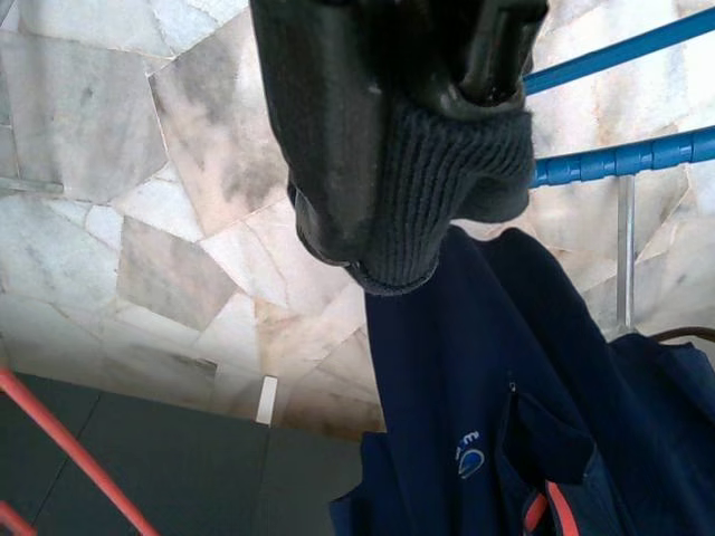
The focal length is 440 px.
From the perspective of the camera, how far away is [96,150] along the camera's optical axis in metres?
0.845

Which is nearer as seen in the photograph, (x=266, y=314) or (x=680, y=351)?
(x=680, y=351)

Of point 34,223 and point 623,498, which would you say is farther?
point 34,223

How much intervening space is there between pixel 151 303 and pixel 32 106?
47.1 cm

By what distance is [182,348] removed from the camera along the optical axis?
117.4 centimetres

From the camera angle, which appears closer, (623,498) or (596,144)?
(623,498)

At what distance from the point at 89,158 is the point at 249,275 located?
15.33 inches

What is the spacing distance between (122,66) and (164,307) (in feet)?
1.803

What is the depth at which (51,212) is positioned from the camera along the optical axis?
0.924 meters

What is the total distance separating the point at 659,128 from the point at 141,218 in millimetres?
1024

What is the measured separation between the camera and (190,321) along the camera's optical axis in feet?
3.645

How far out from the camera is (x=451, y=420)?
0.453 metres

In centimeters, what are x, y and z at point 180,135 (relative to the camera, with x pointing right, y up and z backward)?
(-33.0, 25.5, -82.8)

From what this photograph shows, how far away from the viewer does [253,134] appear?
0.826 meters

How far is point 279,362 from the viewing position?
120.9cm

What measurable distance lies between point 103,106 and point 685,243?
120.9cm

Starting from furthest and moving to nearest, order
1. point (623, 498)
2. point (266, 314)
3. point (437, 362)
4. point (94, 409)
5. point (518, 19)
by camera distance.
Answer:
point (266, 314) → point (94, 409) → point (437, 362) → point (623, 498) → point (518, 19)

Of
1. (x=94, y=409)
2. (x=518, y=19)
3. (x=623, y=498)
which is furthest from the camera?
(x=94, y=409)

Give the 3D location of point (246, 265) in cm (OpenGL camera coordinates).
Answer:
(-25.1, 1.8, -100.7)

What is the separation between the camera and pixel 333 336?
114.9 centimetres

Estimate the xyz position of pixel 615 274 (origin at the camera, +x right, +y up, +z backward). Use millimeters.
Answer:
(585, -2, -1014)

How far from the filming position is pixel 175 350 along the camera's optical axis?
117.7 centimetres

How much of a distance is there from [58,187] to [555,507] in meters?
0.995
